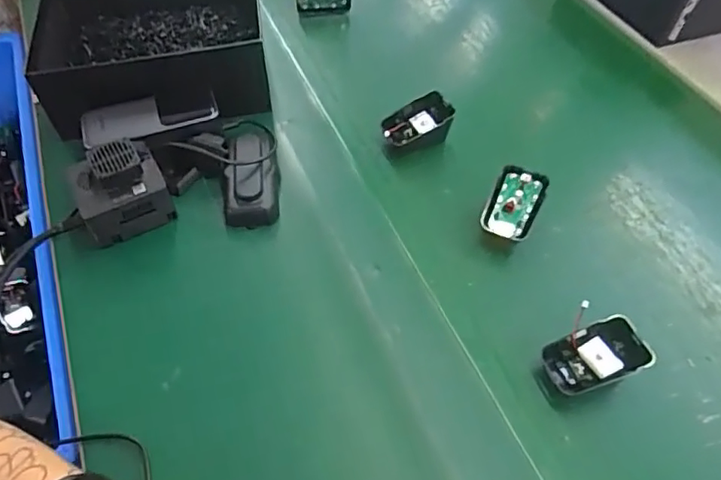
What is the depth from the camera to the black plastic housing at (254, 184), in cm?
54.1
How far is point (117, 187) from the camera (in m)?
0.49
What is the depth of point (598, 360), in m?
0.42
